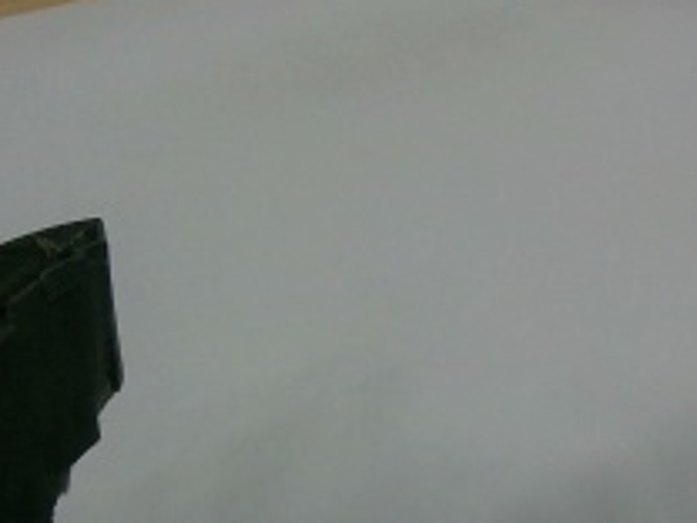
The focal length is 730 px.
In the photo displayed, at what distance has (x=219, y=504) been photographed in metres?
0.173

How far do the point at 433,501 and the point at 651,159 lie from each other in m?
0.154

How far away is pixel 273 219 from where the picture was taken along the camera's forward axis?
0.245 metres

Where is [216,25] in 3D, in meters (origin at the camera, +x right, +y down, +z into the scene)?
(-0.064, -0.116, 0.357)

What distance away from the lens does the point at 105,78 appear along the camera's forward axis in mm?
324

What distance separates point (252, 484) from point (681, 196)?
16.5 cm

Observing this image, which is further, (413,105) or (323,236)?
(413,105)

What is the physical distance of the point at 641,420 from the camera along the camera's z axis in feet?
0.581

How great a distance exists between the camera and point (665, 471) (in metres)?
0.167

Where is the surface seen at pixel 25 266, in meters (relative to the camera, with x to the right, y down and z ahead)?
(-0.033, 0.000, 0.078)

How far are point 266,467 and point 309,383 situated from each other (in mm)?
26

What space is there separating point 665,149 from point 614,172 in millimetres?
25

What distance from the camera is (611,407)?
0.592 ft

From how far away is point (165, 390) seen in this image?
198 millimetres

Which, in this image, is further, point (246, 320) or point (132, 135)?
point (132, 135)

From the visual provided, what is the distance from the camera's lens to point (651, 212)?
0.231 meters

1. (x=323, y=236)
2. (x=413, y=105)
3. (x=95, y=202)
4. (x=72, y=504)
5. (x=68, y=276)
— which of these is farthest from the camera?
(x=413, y=105)

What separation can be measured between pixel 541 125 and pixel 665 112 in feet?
0.164

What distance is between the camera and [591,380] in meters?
0.187

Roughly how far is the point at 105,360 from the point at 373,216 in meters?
0.160

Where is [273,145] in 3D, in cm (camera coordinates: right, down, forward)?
(-2.8, -4.4, 27.7)

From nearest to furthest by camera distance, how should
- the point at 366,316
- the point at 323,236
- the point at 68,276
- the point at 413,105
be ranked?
the point at 68,276 < the point at 366,316 < the point at 323,236 < the point at 413,105

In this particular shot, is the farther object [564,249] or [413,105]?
[413,105]
